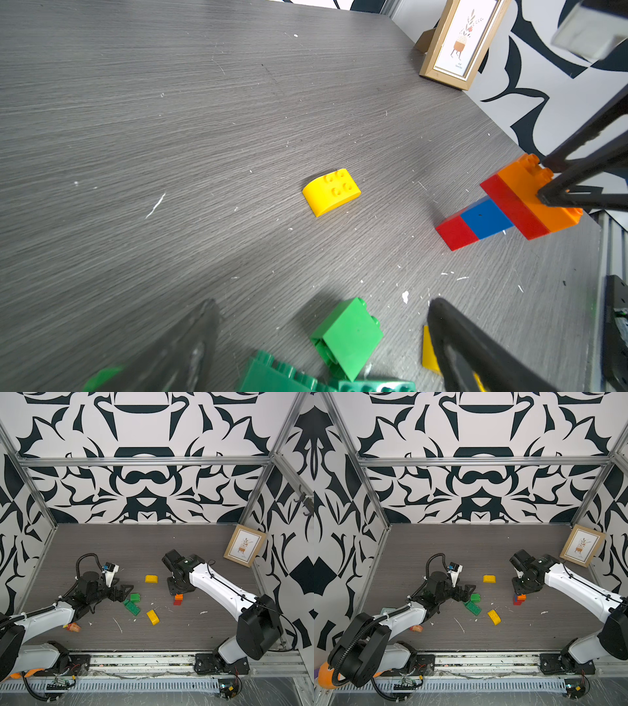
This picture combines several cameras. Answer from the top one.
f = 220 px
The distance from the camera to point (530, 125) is twenty-two inches.
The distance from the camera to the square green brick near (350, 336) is six inches.
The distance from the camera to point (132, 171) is seven inches.
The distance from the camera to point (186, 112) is nine inches.
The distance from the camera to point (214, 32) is thirteen inches.
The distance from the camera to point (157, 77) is ten inches.
